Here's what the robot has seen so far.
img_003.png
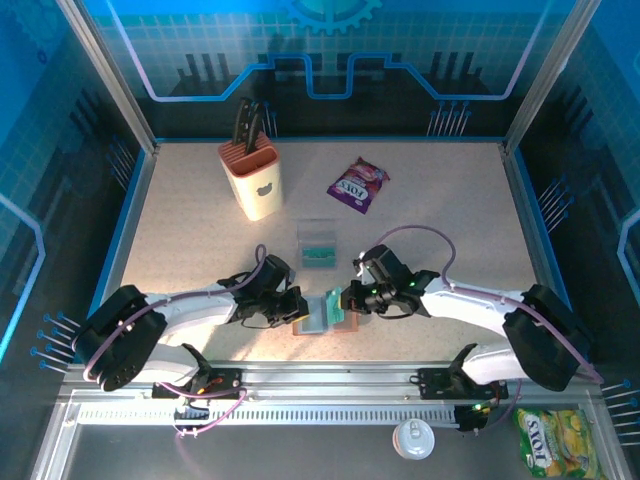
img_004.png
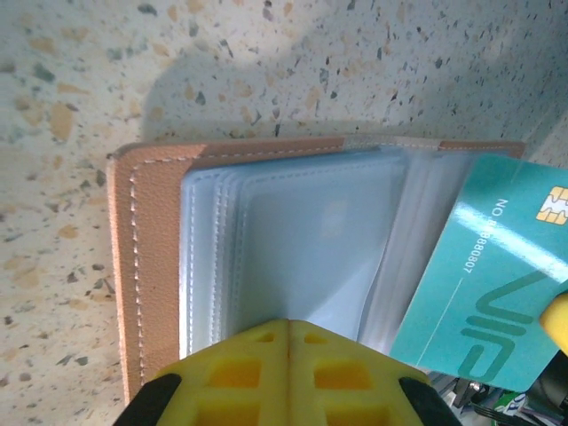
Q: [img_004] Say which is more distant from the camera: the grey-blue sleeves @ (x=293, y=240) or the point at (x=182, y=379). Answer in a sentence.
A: The grey-blue sleeves @ (x=293, y=240) are further away.
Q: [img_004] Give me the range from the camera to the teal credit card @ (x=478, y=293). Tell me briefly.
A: 11.7 centimeters.
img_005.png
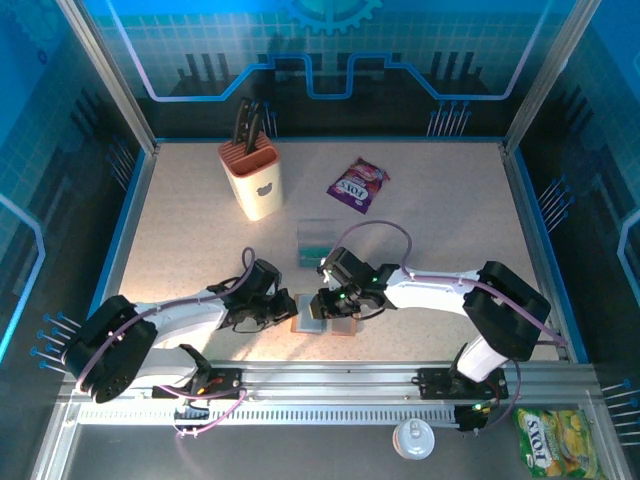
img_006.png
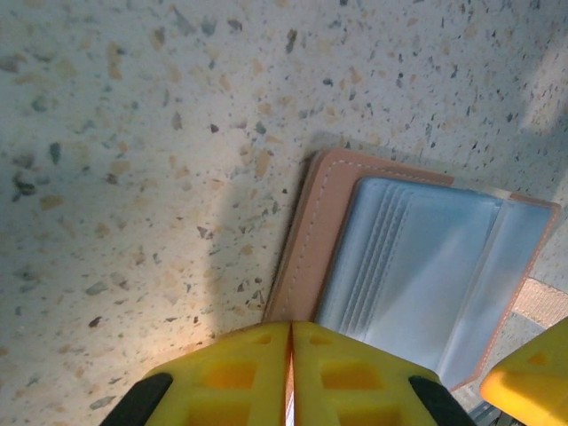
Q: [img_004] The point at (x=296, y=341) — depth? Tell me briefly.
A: About 7.6 centimeters from the camera.
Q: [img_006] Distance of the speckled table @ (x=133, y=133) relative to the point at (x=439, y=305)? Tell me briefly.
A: Approximately 11.4 centimeters.
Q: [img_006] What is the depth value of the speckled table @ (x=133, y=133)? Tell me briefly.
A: Roughly 5.7 centimeters.
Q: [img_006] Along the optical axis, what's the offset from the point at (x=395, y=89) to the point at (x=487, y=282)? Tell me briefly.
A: 5.4 centimeters more distance.
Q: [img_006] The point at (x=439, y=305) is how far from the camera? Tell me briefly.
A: Somewhere near 12.3 centimeters.
